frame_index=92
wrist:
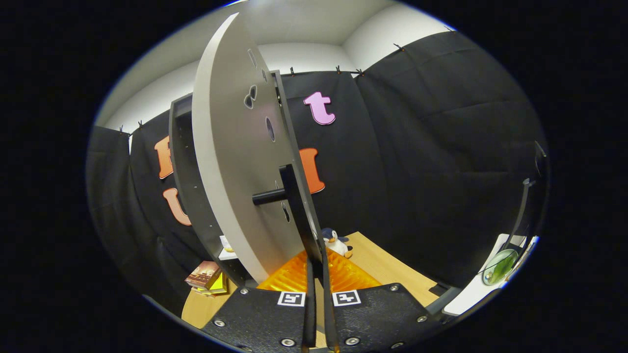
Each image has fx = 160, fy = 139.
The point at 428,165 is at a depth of 0.84 metres.
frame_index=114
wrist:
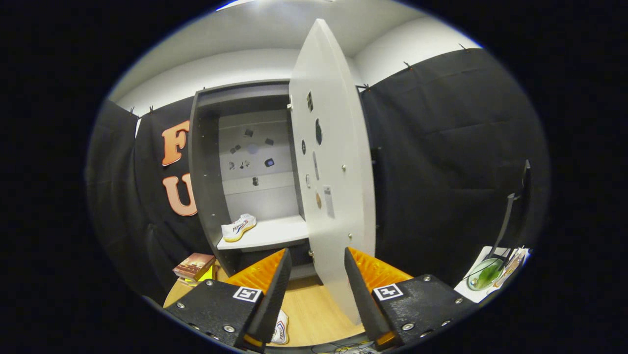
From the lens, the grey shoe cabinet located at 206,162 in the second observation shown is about 0.46 metres away.
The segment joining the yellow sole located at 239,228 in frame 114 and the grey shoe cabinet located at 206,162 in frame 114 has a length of 0.29 metres.
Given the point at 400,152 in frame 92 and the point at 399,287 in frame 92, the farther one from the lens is the point at 400,152 in frame 92.
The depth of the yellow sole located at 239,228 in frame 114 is 0.47 metres.
